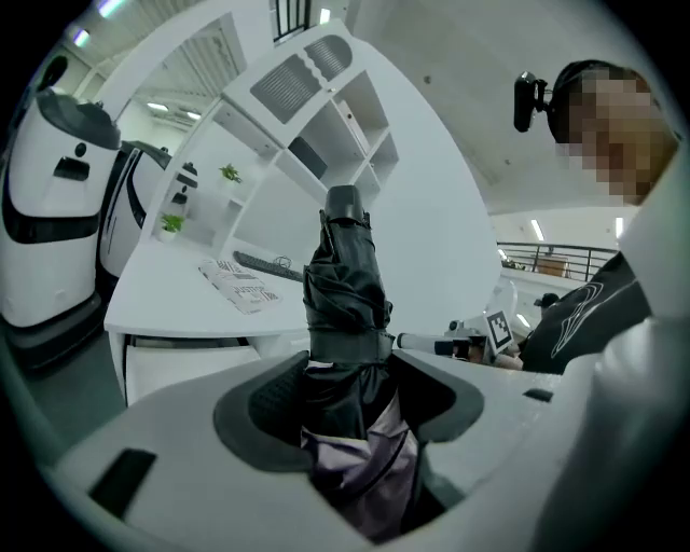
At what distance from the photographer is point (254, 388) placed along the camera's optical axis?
5.8cm

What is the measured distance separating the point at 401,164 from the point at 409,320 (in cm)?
133.9

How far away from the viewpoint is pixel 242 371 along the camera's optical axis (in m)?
0.070

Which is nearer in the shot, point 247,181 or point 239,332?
point 239,332

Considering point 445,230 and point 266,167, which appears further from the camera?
point 445,230

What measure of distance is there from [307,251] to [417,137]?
140.5 cm

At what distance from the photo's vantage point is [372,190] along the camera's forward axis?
1062 mm

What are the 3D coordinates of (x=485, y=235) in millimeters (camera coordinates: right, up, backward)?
(1658, 462, -1575)

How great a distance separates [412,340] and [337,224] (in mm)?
188

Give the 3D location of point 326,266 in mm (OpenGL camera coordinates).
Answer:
(-14, 5, -107)

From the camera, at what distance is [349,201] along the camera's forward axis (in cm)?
12.4

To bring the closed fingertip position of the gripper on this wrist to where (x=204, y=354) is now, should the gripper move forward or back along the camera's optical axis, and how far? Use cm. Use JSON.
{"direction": "forward", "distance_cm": 20.2}

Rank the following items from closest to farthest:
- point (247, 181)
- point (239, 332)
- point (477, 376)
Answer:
point (477, 376)
point (239, 332)
point (247, 181)

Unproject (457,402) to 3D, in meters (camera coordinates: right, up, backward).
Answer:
(0.043, -0.050, -0.046)

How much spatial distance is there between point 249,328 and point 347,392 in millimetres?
353

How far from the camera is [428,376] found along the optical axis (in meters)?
0.069

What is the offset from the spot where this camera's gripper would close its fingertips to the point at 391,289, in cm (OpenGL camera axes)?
(35.6, -7.2, -118.2)

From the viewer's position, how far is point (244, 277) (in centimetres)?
49.6

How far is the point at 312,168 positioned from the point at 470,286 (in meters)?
1.950

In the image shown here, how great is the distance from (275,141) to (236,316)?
58.2 cm

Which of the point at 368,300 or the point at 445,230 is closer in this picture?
the point at 368,300

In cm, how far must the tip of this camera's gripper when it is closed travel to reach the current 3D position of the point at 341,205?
10.9

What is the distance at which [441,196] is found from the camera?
127.9cm

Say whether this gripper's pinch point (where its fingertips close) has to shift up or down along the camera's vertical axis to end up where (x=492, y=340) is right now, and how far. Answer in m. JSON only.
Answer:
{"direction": "down", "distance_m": 0.043}

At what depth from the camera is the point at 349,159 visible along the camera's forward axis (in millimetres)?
840

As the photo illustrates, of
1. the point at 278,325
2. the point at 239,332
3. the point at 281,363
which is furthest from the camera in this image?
the point at 278,325

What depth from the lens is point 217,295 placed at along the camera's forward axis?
1.211ft
